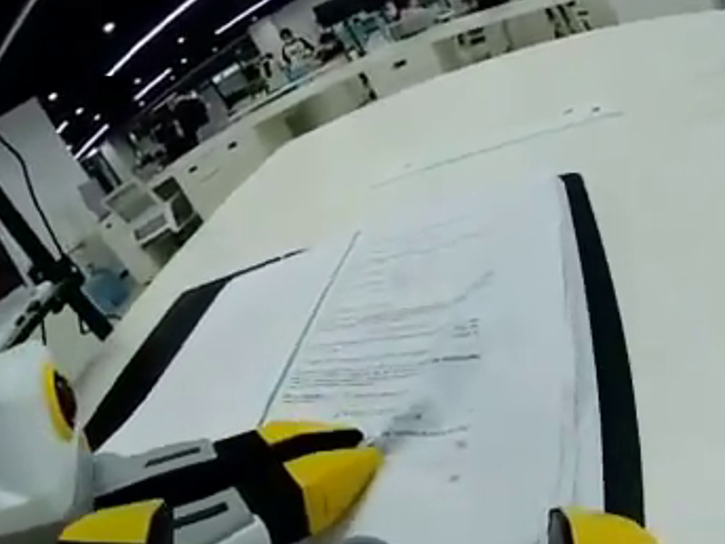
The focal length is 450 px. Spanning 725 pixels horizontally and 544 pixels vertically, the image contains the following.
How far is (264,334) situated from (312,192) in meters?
0.33

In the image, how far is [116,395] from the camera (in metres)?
0.41

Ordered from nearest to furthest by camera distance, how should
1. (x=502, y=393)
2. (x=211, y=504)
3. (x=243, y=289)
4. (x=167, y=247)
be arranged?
(x=211, y=504) < (x=502, y=393) < (x=243, y=289) < (x=167, y=247)

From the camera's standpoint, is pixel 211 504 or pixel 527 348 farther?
pixel 527 348

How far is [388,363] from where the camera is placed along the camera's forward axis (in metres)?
0.24

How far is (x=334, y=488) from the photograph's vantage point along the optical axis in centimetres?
16.1

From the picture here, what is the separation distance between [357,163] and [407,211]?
27.7 centimetres

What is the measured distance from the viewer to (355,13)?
193.85 inches

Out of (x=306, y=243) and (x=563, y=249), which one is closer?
(x=563, y=249)

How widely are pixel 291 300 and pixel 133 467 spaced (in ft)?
0.69

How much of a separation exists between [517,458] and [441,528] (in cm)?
4.0

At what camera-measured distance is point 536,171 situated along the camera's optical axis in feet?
1.19

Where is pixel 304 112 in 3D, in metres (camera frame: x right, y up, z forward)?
(-0.434, 1.233, 3.258)

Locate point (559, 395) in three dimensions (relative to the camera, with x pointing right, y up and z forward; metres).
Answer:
(0.083, -0.049, 0.168)

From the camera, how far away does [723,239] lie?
195mm

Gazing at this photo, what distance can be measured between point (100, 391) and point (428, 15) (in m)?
4.18

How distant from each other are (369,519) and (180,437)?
0.18 m

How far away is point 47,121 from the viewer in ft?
12.83

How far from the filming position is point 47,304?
0.48 m

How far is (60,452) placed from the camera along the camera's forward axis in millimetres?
109

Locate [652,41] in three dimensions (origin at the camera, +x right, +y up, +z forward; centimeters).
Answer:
(50.1, 41.9, 57.9)

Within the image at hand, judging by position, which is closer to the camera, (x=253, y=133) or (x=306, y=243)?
(x=306, y=243)

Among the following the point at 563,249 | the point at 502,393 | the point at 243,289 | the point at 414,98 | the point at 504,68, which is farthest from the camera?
the point at 414,98
